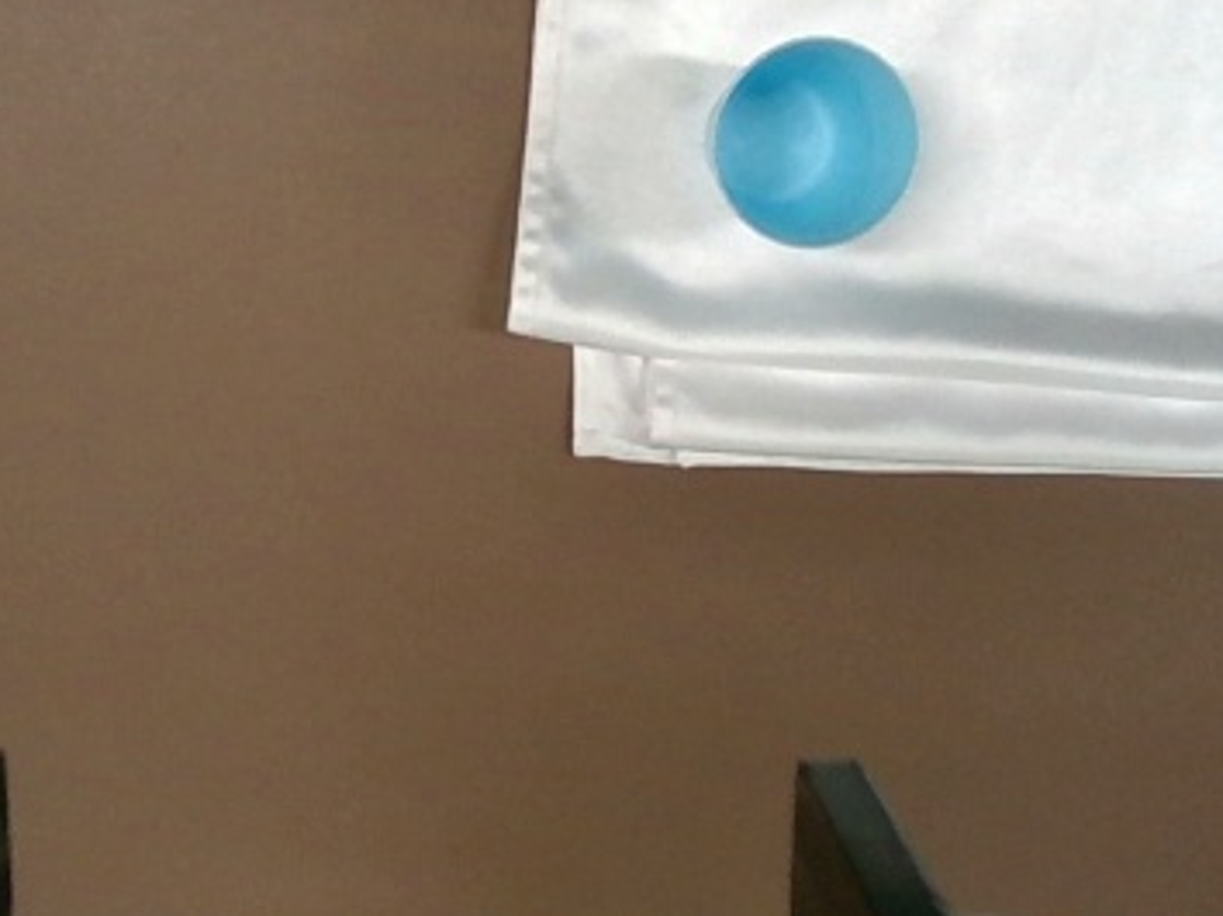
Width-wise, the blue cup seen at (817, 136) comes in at 8.0 centimetres.
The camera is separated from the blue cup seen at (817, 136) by 49.4 centimetres.
